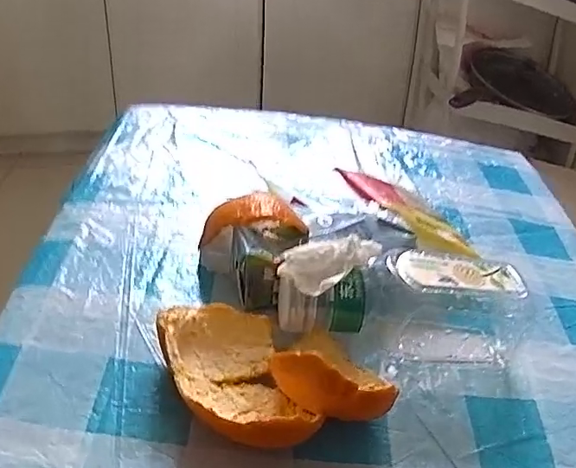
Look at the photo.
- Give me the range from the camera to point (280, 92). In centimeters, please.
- Close to 130.7 centimeters.
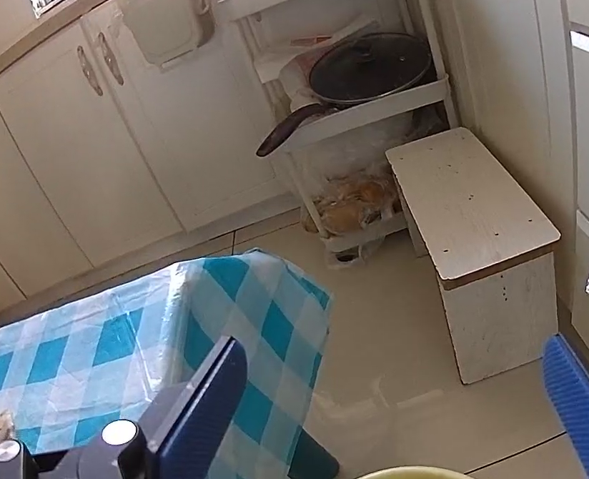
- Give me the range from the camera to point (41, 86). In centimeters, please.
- Close to 97.8 centimeters.
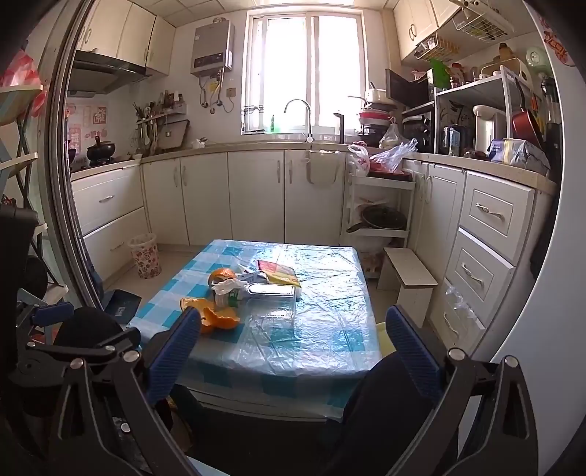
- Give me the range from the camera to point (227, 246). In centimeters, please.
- Close to 73.9 centimeters.
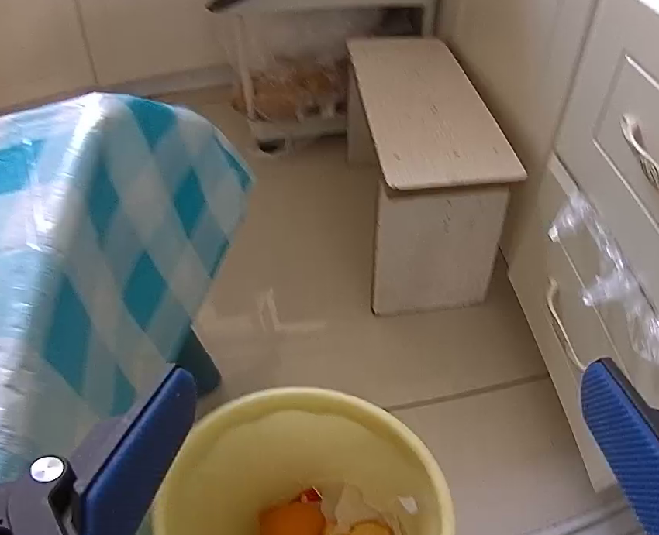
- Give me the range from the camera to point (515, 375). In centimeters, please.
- Close to 63.0 centimeters.
